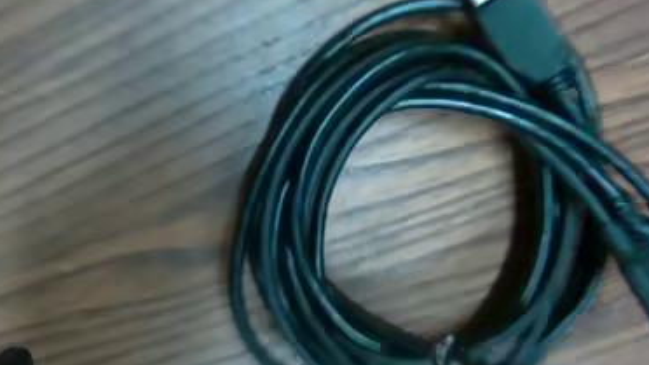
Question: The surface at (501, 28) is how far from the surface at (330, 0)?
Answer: 52mm

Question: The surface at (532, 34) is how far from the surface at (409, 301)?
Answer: 89mm

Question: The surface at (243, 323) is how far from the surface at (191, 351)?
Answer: 20mm

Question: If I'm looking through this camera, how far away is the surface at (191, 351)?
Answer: 180mm

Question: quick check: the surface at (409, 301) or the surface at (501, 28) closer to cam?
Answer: the surface at (501, 28)

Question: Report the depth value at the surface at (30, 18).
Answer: 165mm

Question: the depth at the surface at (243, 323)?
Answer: 179mm

